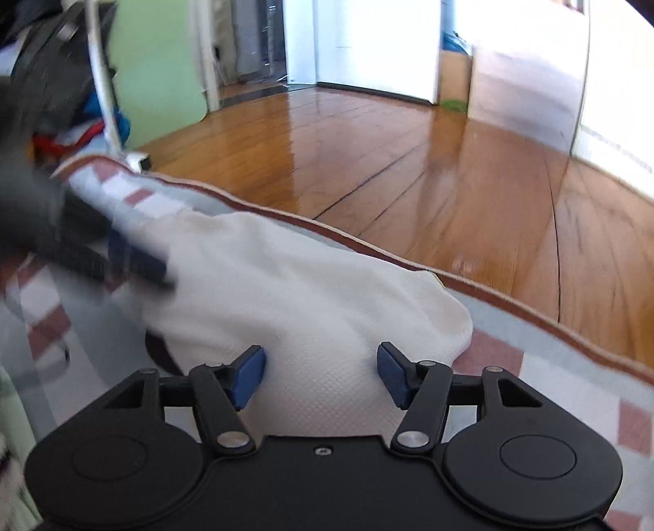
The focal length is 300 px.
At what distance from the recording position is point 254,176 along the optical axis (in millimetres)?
498

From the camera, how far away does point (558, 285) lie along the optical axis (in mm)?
282

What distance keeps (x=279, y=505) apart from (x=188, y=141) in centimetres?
90.1

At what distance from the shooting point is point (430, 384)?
79mm

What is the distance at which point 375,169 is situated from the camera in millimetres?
502

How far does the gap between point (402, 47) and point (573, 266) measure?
1.25 m

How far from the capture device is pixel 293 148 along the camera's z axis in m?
0.60

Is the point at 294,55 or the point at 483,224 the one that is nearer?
the point at 483,224

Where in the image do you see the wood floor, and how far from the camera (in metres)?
(409, 163), 0.523 metres

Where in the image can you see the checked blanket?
(572, 339)

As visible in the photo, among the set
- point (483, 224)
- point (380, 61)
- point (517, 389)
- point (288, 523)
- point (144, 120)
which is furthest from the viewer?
point (380, 61)

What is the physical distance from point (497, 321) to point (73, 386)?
1.326ft

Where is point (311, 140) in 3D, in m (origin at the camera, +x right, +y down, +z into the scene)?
(-0.021, -0.322, 0.640)

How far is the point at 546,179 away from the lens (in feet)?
1.69

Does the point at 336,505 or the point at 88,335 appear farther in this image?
the point at 88,335

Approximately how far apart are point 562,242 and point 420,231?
0.24 meters

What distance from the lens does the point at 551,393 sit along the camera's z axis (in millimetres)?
182

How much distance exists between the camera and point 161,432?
0.05 meters

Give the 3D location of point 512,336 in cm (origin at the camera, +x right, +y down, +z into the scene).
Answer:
(16.8, 4.9, 22.3)
